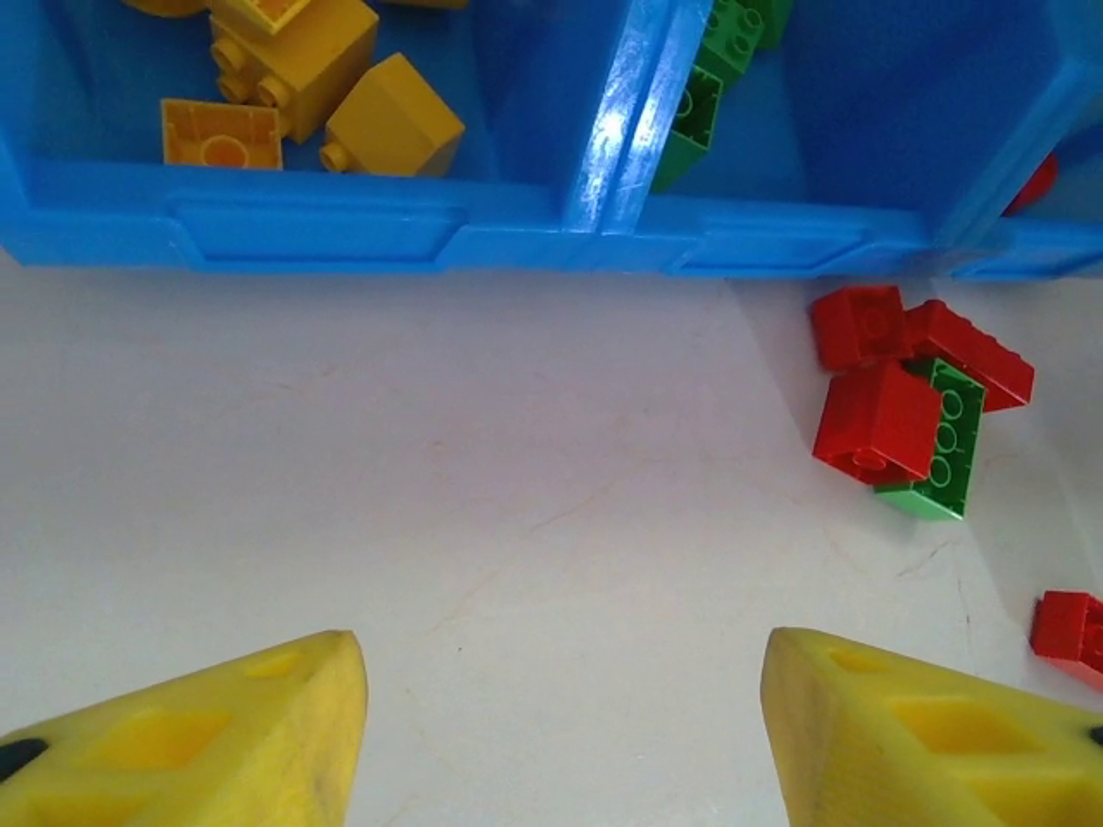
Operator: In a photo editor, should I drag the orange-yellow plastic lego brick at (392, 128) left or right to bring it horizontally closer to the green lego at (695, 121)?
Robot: Right
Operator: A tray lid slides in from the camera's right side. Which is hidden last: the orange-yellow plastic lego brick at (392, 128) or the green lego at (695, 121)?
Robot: The orange-yellow plastic lego brick
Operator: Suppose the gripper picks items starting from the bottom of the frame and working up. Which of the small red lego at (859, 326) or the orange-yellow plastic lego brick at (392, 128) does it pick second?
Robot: The orange-yellow plastic lego brick
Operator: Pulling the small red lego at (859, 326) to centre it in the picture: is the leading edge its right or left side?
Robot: Left
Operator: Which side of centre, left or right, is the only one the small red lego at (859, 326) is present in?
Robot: Right
